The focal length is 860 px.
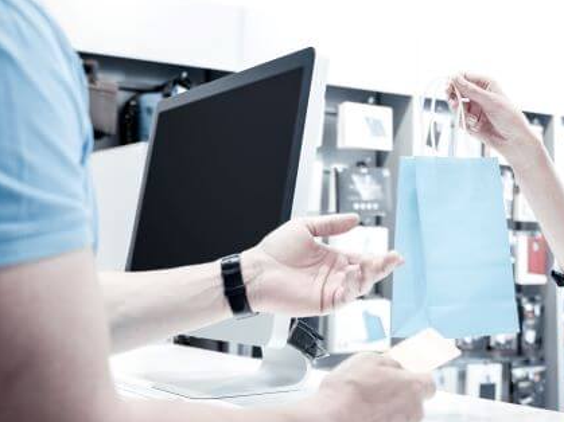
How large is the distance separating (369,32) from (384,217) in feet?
4.04

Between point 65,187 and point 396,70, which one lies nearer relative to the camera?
point 65,187

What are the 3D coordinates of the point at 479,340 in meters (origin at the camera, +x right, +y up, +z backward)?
(1.20, -0.78, -5.21)

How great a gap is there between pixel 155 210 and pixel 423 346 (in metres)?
0.90

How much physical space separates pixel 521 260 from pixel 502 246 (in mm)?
4009

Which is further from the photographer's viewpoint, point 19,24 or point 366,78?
point 366,78

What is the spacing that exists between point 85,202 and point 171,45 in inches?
137

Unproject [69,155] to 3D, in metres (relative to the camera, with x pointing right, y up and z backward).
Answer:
(-0.16, 0.04, -0.67)

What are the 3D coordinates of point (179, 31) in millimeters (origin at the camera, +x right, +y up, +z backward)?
(-483, 858, -4105)

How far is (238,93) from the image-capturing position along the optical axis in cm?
159

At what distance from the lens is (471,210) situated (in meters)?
1.24

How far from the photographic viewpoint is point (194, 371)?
1.63 metres

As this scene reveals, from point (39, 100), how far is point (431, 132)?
755 millimetres

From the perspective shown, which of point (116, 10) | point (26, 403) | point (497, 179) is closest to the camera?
point (26, 403)

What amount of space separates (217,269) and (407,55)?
12.1 feet

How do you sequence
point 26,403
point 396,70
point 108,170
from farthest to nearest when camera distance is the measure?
point 396,70 → point 108,170 → point 26,403

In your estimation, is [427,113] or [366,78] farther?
[366,78]

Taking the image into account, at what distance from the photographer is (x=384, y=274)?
1244mm

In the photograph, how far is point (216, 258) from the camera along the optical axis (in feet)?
5.17

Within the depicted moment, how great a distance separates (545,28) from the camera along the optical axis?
5929mm

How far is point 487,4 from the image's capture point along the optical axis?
565 cm

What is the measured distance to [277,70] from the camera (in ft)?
4.79

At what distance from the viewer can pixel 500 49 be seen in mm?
5673
